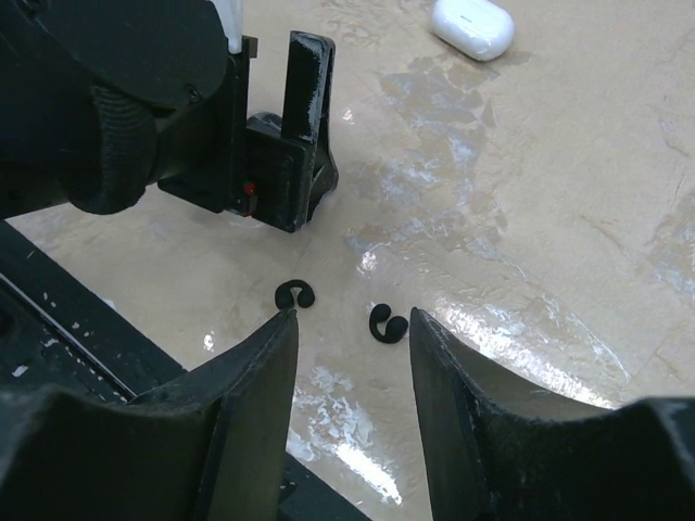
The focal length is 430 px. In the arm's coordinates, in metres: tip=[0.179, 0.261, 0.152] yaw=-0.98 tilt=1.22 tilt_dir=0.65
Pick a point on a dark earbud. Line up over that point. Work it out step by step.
Dark earbud: at (396, 326)
Where the gripper would land: (391, 363)
Offset right in the image ≈ 0.005 m
Offset up in the image ≈ 0.022 m
Image right, in the arm's axes = (cos(yaw), sin(yaw)) = (cos(-0.98), sin(-0.98)) = (0.557, -0.830)
Image up, in the arm's axes = (-sin(yaw), cos(yaw)) = (0.830, 0.557)
Move = offset right * image right + offset up * image up = 0.005 * (0.557, -0.830) + 0.022 * (0.830, 0.557) = (0.021, 0.008) m
Target = tip + move = (0.179, 0.261) + (0.021, 0.008) = (0.200, 0.269) m
Length of the move = sqrt(0.021^2 + 0.008^2) = 0.022 m
Lined up already (within 0.02 m)? 0.022 >= 0.02, so no
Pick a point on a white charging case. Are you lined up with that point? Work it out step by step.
White charging case: at (479, 27)
Where the gripper would land: (391, 363)
Offset right in the image ≈ 0.074 m
Offset up in the image ≈ 0.234 m
Image right, in the arm's axes = (cos(yaw), sin(yaw)) = (cos(-0.98), sin(-0.98)) = (0.557, -0.830)
Image up, in the arm's axes = (-sin(yaw), cos(yaw)) = (0.830, 0.557)
Move = offset right * image right + offset up * image up = 0.074 * (0.557, -0.830) + 0.234 * (0.830, 0.557) = (0.235, 0.069) m
Target = tip + move = (0.179, 0.261) + (0.235, 0.069) = (0.414, 0.330) m
Length of the move = sqrt(0.235^2 + 0.069^2) = 0.245 m
Lined up (within 0.02 m)? 0.245 >= 0.02, so no
